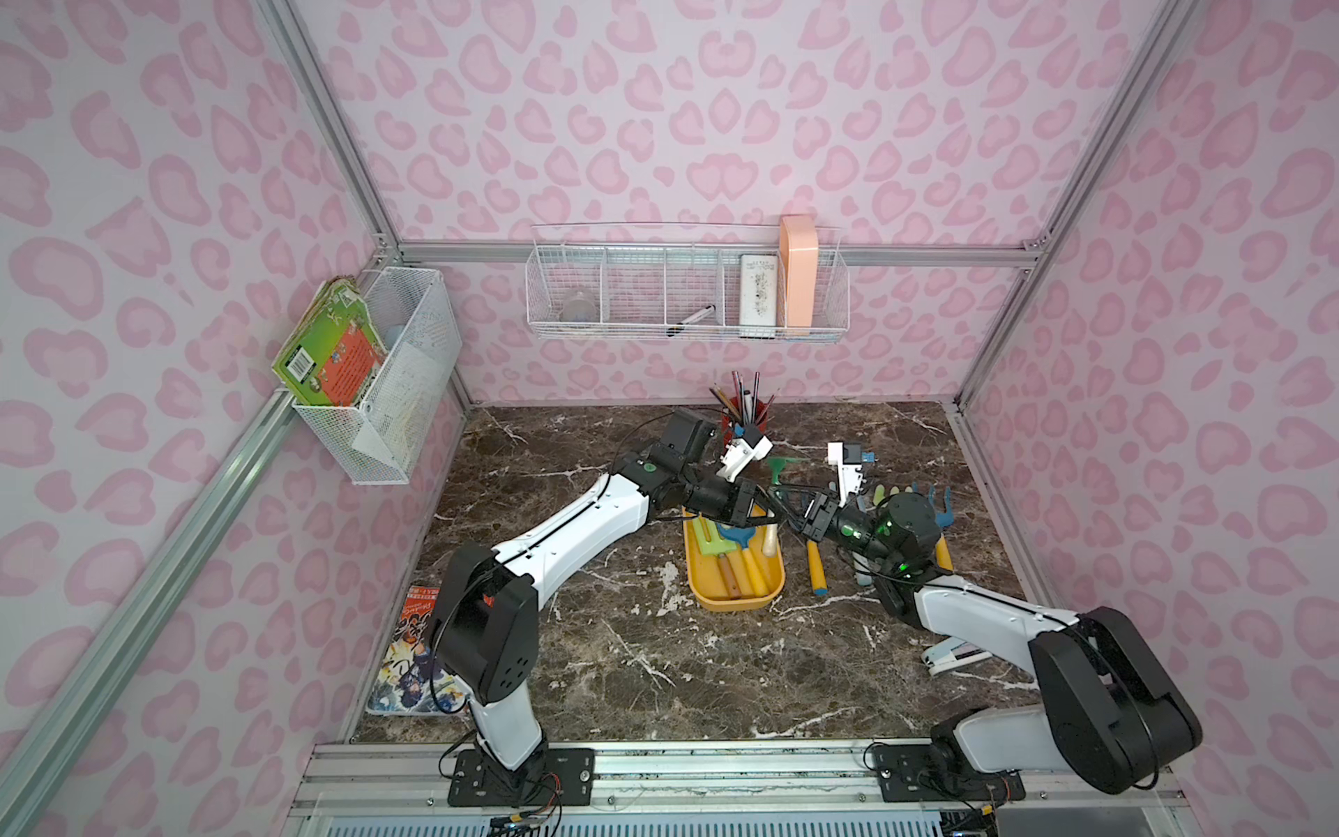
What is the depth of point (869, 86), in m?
0.794
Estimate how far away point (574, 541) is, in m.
0.525
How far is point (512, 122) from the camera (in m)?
0.825
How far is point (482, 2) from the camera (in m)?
0.716
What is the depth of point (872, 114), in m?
0.825
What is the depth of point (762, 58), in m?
0.767
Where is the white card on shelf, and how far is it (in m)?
(759, 274), 0.937 m
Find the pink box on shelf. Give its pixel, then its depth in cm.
(798, 231), 83.6 cm
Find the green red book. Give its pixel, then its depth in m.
(333, 354), 0.734 m
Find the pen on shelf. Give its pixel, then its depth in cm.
(708, 310), 100.7 cm
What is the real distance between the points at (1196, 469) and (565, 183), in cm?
104.7
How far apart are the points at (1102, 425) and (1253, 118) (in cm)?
43.9
